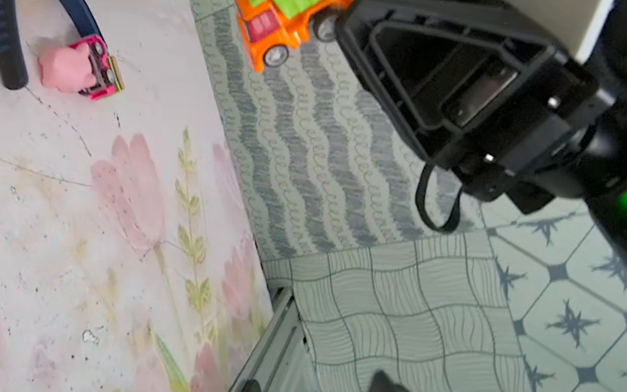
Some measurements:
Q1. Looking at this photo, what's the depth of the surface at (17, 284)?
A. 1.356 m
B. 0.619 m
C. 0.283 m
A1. C

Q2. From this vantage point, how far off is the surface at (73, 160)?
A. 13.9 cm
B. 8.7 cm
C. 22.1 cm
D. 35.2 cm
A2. D

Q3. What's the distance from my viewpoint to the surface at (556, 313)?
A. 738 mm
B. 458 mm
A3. A

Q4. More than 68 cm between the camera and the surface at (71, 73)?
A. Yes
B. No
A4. B

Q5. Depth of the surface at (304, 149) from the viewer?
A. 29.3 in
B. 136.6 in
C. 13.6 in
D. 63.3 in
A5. A

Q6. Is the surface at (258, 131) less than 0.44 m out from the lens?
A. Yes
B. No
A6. B

